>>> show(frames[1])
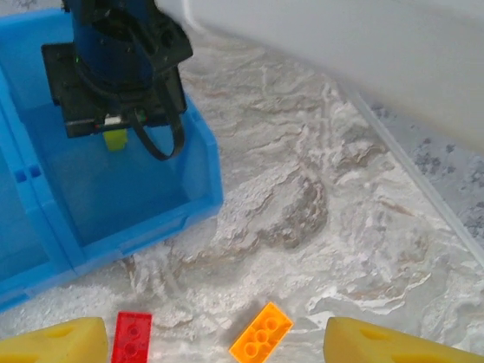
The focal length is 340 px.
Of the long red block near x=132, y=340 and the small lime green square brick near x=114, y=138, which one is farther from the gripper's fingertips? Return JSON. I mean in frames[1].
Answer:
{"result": "small lime green square brick"}
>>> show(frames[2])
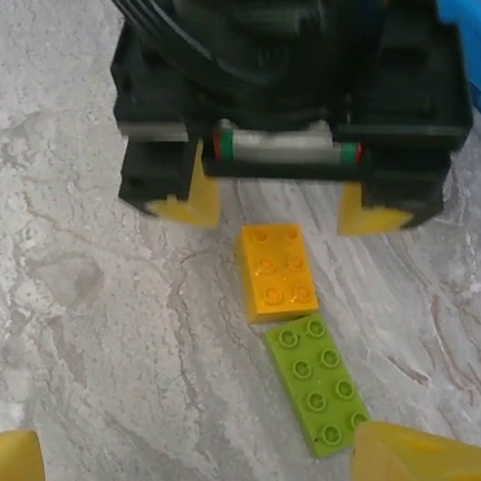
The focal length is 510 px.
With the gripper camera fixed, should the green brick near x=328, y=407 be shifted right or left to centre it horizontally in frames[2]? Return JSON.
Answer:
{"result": "left"}
